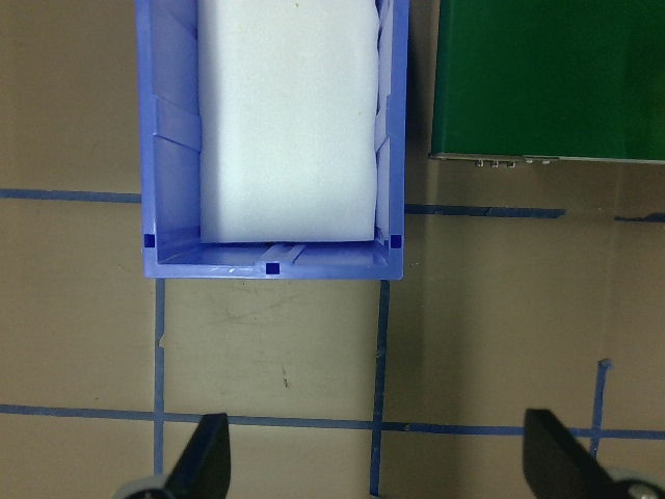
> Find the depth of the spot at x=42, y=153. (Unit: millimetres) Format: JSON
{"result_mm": 500}
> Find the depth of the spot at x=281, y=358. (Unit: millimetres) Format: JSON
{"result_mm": 517}
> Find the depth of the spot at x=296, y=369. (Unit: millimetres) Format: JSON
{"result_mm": 518}
